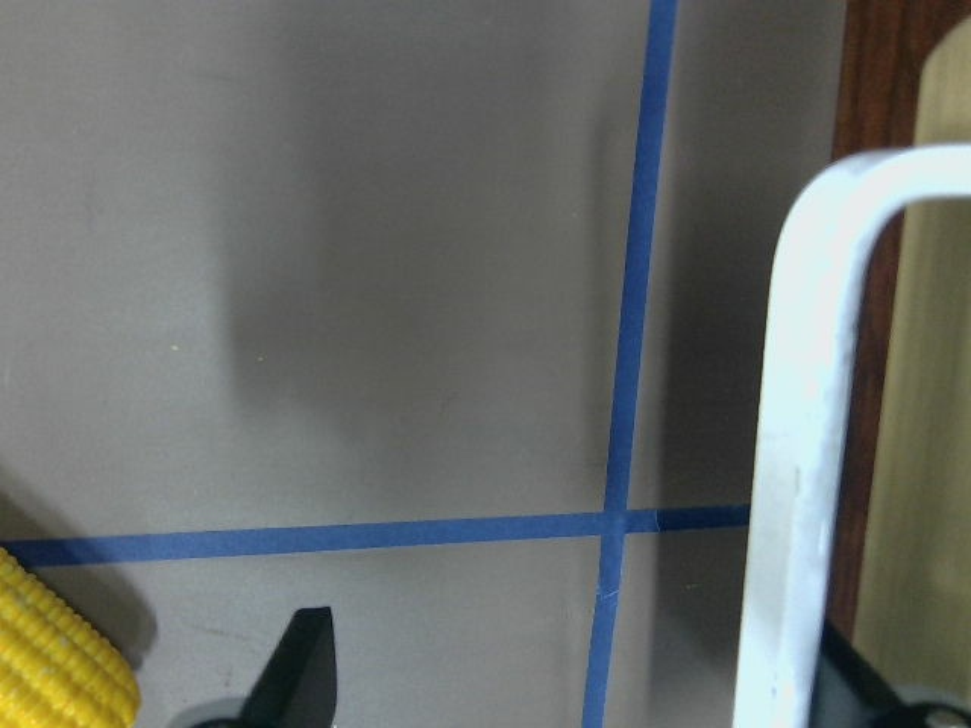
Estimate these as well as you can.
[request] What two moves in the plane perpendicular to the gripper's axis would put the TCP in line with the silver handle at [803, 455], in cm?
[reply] 4.6 centimeters right, 4.4 centimeters up
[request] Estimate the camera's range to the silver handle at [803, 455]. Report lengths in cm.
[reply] 13.0 centimeters
